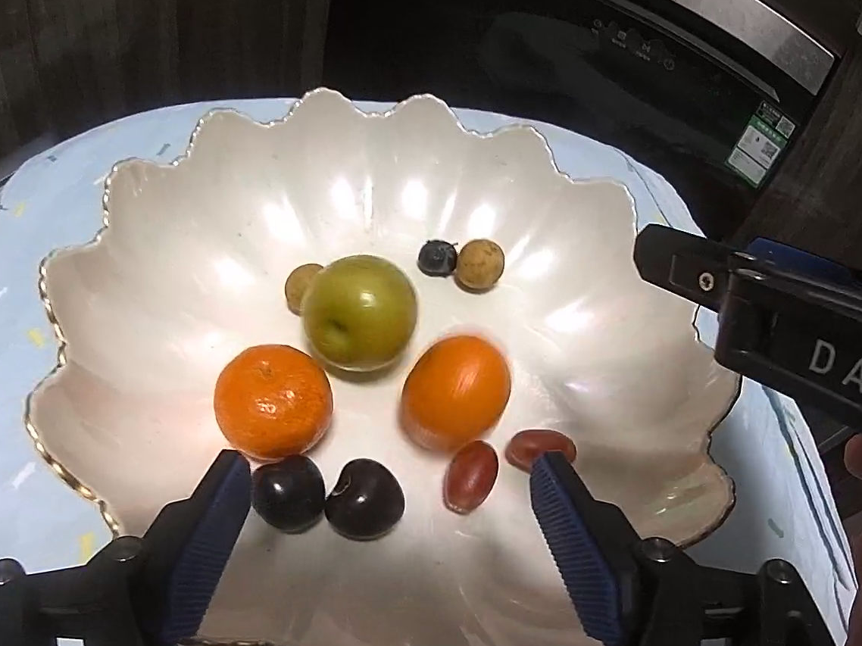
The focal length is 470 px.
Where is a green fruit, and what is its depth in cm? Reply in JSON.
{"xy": [360, 307], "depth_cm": 17.5}
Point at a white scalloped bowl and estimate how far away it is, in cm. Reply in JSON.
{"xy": [398, 622], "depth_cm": 13.1}
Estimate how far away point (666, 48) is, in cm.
32.3
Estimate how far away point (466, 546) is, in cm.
16.4
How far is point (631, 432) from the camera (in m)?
0.185
